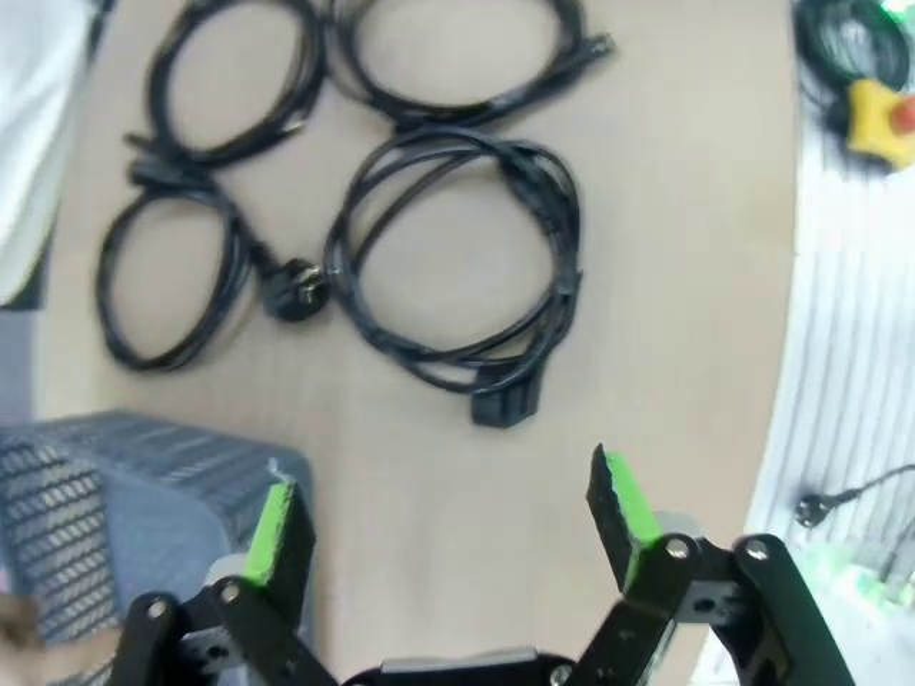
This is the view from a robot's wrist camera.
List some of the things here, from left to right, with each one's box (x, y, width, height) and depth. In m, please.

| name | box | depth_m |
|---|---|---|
| gray plastic basket | [0, 412, 310, 230] | 0.356 |
| black power cable | [94, 157, 235, 215] | 0.303 |
| black power cable | [146, 0, 181, 169] | 0.313 |
| black power cable | [325, 127, 255, 300] | 0.304 |
| black power cable | [330, 0, 283, 133] | 0.289 |
| black power cable | [795, 463, 120, 119] | 0.403 |

